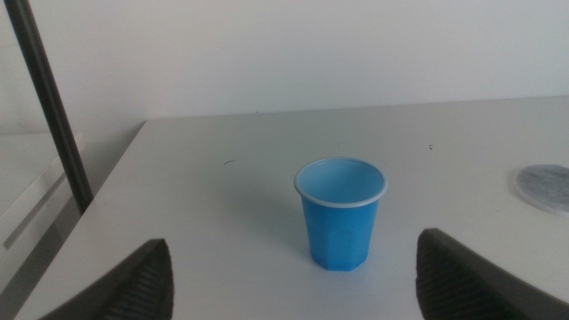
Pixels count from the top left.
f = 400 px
Which way to the cup from the tool tip, left or right?
Right.
gripper to the dark slanted pole: go left or go right?
Left.
Along the approach vector, what's the offset from the TCP to the cup in cm?
16.5 centimeters.
If the end effector travels 10 centimeters straight along where it's pointed, does it stop short of the dark slanted pole? Return a boolean.
True
